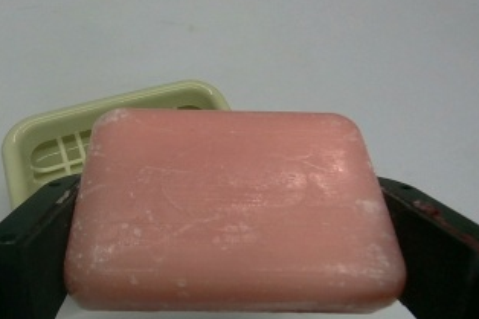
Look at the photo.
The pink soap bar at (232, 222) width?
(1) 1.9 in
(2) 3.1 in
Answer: (1)
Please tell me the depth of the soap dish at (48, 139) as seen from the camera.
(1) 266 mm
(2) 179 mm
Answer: (2)
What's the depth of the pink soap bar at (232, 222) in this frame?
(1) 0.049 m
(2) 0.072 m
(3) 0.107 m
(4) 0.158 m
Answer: (2)
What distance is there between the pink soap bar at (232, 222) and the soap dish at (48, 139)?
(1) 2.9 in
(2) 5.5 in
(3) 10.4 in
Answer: (2)
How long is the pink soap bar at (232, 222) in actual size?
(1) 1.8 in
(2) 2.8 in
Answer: (2)
